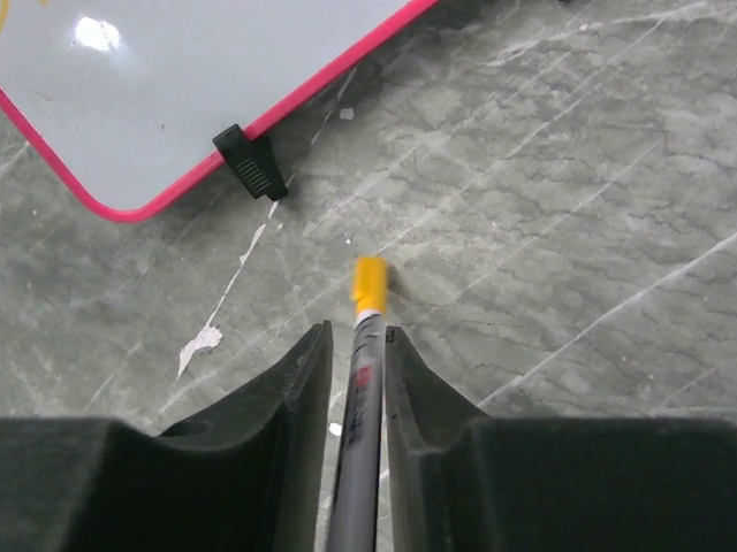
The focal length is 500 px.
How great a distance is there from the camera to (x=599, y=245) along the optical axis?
0.608 feet

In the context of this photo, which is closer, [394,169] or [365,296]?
[365,296]

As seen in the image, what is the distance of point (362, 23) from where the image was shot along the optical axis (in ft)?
0.648

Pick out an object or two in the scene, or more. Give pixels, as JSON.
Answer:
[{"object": "marker", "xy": [362, 381]}]

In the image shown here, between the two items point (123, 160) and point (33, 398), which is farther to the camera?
point (33, 398)

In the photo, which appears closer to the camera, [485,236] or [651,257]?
[651,257]

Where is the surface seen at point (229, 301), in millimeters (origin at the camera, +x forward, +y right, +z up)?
(243, -67, -13)

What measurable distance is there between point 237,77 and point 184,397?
0.497ft

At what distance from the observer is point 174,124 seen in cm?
21.7

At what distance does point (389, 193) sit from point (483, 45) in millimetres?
75

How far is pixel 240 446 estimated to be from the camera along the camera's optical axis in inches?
2.62

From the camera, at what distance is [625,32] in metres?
0.191

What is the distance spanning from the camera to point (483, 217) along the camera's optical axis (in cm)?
20.3

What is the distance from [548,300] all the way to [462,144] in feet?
0.244

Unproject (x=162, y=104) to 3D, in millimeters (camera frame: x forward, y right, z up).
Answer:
(214, -88, 74)

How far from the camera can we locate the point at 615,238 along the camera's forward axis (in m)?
0.184

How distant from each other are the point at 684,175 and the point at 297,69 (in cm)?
15.4

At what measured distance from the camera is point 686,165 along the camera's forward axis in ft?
0.583
